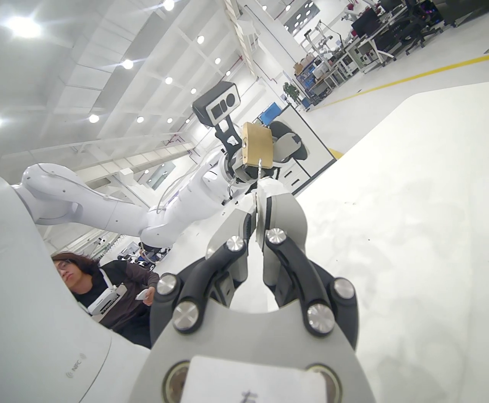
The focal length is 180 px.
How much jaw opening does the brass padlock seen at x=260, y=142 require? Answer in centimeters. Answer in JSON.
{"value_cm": 4.3}
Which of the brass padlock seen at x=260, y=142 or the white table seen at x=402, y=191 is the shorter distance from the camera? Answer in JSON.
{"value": "brass padlock"}
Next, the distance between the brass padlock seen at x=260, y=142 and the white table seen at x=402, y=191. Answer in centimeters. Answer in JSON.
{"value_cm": 24.9}
